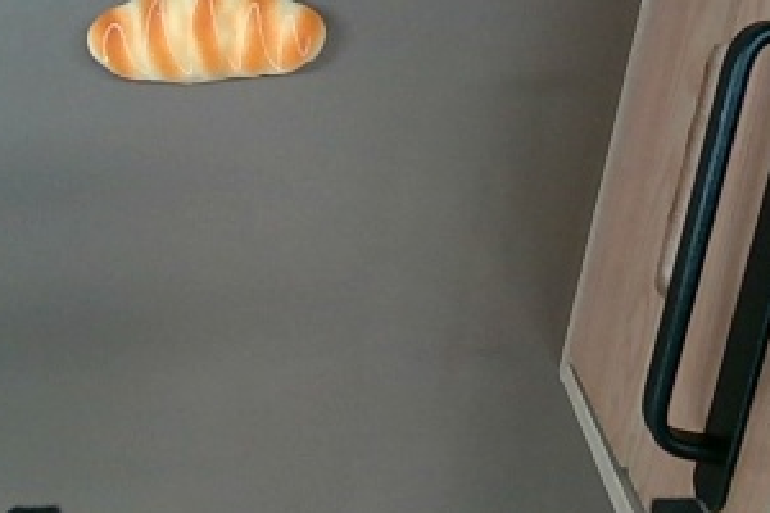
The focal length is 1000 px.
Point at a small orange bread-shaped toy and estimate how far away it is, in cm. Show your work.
Location: (198, 29)
Opposite edges: (91, 28), (324, 28)
Span in pixels = 324 - 91 = 233 px
Real span ~ 13.5 cm
Depth = focal length * real span / span in pixels = 1000 * 13.5 / 233 = 57.9 cm
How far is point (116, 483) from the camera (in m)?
0.650
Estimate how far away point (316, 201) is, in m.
0.623
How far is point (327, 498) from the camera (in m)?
0.657
